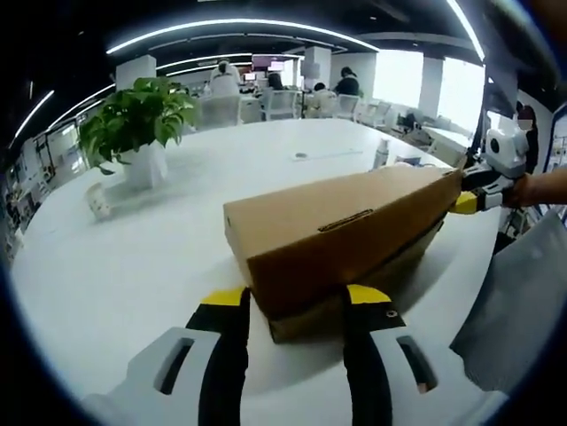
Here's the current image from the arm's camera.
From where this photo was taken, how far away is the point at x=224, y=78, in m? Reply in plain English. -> The distance between the lens and the point at x=224, y=78 is 2.040 m.
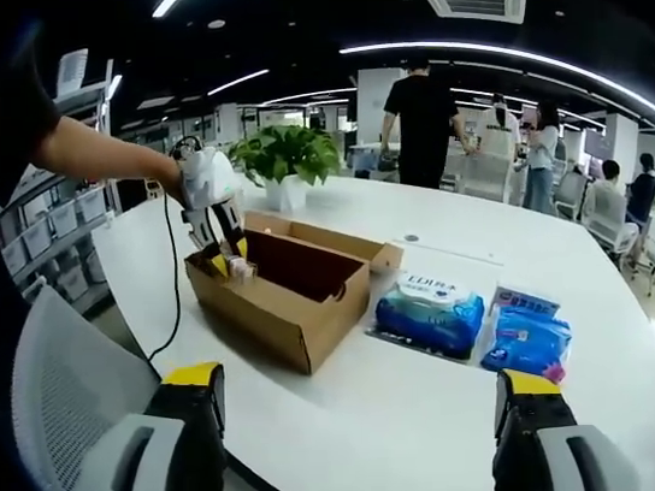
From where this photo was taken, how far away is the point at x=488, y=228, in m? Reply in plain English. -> The distance between the lens and the point at x=488, y=228 is 0.681 m.
